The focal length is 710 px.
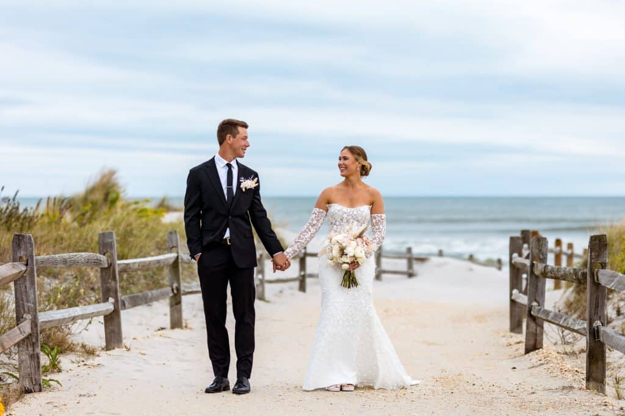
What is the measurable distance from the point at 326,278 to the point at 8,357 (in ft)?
11.9

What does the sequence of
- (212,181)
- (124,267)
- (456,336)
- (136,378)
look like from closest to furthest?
(212,181) → (136,378) → (124,267) → (456,336)

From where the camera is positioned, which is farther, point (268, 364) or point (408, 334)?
point (408, 334)

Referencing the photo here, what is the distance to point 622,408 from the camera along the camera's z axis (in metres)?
6.08

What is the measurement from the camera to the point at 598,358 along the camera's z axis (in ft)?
22.8

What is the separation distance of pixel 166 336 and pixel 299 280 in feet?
27.0

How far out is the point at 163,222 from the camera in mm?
19797

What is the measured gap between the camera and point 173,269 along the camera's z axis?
11.3 meters

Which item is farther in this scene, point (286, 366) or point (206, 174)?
point (286, 366)

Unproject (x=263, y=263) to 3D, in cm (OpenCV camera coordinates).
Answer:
(-111, 125, 1616)

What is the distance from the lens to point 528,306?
9.53 m

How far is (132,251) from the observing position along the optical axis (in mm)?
13758

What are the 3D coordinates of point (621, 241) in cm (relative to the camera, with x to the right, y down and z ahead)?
(553, 61, 1280)

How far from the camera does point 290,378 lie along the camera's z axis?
7898mm

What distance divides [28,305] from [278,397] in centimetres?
260

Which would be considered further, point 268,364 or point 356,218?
point 268,364

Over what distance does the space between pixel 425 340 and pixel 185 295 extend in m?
4.86

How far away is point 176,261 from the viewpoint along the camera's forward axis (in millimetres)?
11242

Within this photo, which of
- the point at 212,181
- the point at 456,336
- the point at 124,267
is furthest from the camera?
the point at 456,336

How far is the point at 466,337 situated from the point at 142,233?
7077 mm

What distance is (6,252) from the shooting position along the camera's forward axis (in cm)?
1086

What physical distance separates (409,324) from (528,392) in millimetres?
5903

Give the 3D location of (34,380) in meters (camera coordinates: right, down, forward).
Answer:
(-2.67, 1.66, 6.85)
